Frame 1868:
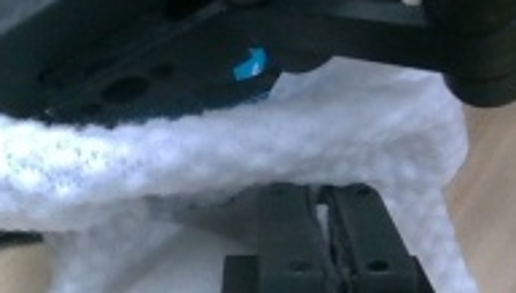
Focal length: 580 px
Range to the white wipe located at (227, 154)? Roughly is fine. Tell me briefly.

Somewhere near 8 centimeters.

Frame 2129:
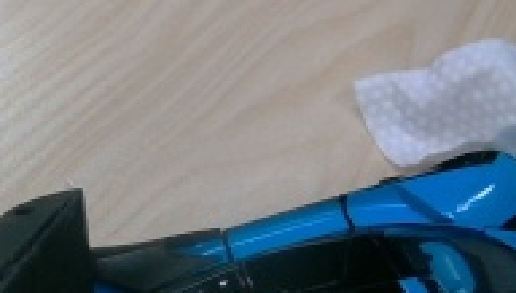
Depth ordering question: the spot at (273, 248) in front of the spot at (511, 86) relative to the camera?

Yes

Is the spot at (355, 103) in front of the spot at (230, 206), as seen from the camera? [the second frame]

No

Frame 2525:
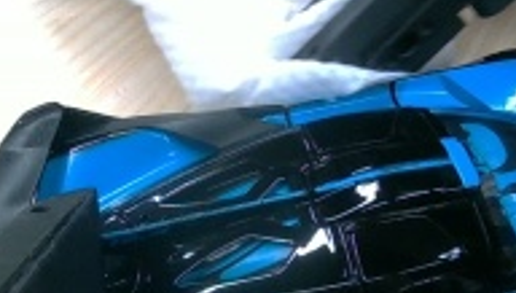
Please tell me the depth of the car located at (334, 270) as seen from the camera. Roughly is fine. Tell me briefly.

Around 10 centimeters.

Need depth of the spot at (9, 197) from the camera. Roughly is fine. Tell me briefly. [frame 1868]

6 centimeters from the camera.

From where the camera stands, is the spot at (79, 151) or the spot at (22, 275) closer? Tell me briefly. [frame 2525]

The spot at (22, 275), I think.

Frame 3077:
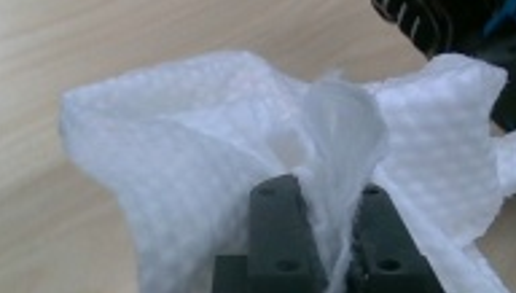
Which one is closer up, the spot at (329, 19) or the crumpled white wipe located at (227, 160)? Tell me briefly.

The crumpled white wipe located at (227, 160), by the look of it.

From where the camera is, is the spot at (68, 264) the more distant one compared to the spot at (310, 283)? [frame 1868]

Yes

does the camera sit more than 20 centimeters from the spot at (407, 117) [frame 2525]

No

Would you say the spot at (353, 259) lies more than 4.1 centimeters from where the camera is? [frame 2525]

Yes

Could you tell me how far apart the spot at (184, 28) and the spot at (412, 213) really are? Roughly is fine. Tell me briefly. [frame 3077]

About 22 centimeters apart.

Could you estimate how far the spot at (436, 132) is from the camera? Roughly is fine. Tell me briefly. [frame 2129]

That's 16 centimeters.

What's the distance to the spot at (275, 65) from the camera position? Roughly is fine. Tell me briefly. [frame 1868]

Around 7 centimeters.

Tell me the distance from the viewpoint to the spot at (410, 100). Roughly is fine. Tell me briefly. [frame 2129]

Close to 16 centimeters.

